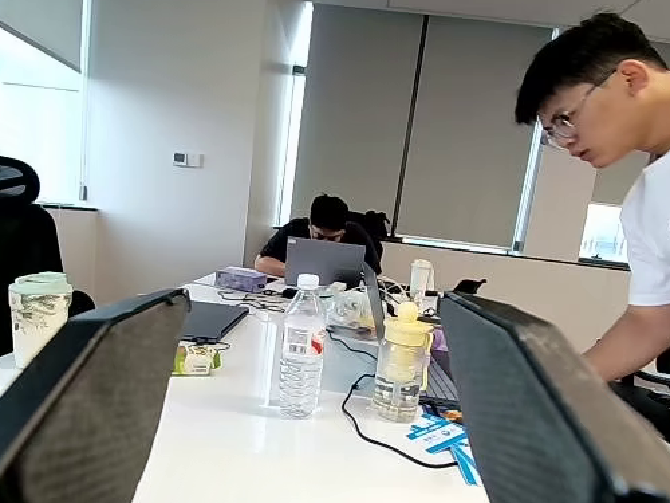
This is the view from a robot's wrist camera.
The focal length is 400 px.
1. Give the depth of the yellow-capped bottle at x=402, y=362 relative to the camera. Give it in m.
The yellow-capped bottle at x=402, y=362 sits about 0.625 meters away.
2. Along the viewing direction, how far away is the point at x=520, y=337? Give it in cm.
Looks like 6.6 centimeters.
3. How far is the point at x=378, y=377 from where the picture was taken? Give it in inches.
Depth: 25.5 inches.
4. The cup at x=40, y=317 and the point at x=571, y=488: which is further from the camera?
Farther: the cup at x=40, y=317
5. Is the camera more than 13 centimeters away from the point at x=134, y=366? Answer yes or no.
No.
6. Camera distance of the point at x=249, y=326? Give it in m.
The point at x=249, y=326 sits about 1.105 meters away.
